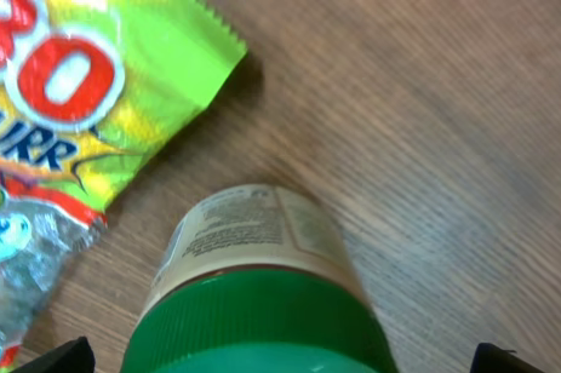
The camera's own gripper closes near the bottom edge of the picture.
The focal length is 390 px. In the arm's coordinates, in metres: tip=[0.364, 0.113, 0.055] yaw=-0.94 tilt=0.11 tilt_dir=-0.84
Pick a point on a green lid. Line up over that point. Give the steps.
Green lid: at (256, 306)
Going straight down, the gripper lands at: (280, 360)
Offset right in the picture ≈ -0.006 m
Offset up in the picture ≈ 0.023 m
Picture right, in the arm's axes = (cos(yaw), sin(yaw)) = (cos(-0.94), sin(-0.94)) = (0.590, -0.808)
Picture up, in the arm's axes = (-sin(yaw), cos(yaw)) = (0.808, 0.590)
Move = offset right × picture right + offset up × picture up = -0.006 × (0.590, -0.808) + 0.023 × (0.808, 0.590) = (0.015, 0.018) m
Goal = tip + move = (0.364, 0.113) + (0.015, 0.018) = (0.379, 0.131) m
Length of the move = √(0.015² + 0.018²) = 0.023 m
Lined up to begin with (within 0.02 m)? 0.023 ≥ 0.02, so no
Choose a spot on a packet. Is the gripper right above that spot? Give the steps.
Packet: at (51, 86)
Going straight down, the gripper lands at: (280, 360)
Offset right in the picture ≈ -0.054 m
Offset up in the picture ≈ 0.060 m
Picture right, in the arm's axes = (cos(yaw), sin(yaw)) = (cos(-0.94), sin(-0.94)) = (0.590, -0.808)
Picture up, in the arm's axes = (-sin(yaw), cos(yaw)) = (0.808, 0.590)
Move = offset right × picture right + offset up × picture up = -0.054 × (0.590, -0.808) + 0.060 × (0.808, 0.590) = (0.017, 0.079) m
Goal = tip + move = (0.364, 0.113) + (0.017, 0.079) = (0.381, 0.192) m
Length of the move = √(0.017² + 0.079²) = 0.081 m
Lined up (within 0.02 m)? 0.081 ≥ 0.02, so no
